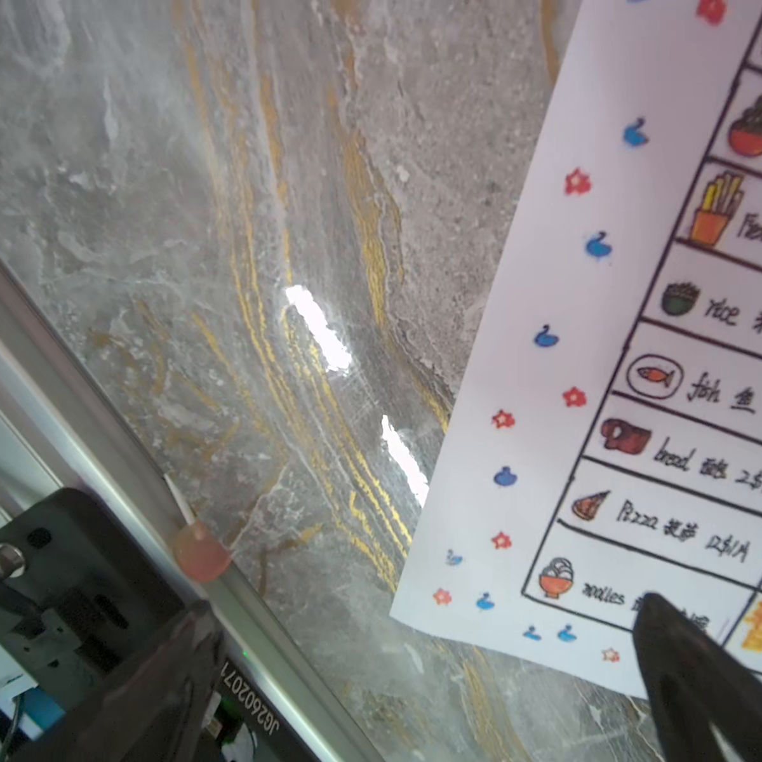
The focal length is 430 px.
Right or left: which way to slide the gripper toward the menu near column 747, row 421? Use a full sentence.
Measured against the claw, the menu near column 747, row 421 lies right.

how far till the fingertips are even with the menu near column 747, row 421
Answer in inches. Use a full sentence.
The remaining forward travel before the fingers are even with the menu near column 747, row 421 is 1.6 in.

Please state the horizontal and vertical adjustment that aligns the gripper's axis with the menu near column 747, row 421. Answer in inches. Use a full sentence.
To line the gripper up with the menu near column 747, row 421 in its own frame, it should move 3.6 in to the right and 0.8 in up.

